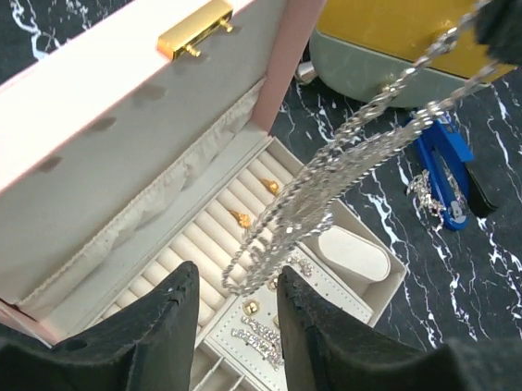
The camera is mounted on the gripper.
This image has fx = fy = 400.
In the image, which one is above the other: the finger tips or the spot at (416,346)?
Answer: the finger tips
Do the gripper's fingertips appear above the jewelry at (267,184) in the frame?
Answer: no
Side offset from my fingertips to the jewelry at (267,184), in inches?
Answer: 0.9 inches right
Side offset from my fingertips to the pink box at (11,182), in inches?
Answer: 2.4 inches left
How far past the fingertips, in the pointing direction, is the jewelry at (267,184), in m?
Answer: about 0.161 meters
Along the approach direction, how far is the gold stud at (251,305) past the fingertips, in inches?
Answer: about 2.5 inches
